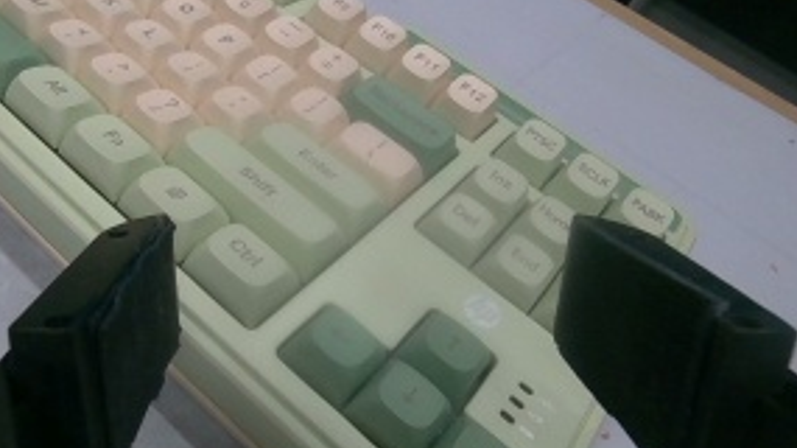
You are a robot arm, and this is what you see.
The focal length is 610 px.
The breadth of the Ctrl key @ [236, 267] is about 2.2 centimetres.
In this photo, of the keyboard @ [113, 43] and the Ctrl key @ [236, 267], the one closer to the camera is the Ctrl key.
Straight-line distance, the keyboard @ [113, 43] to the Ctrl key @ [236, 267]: 9.0 centimetres.
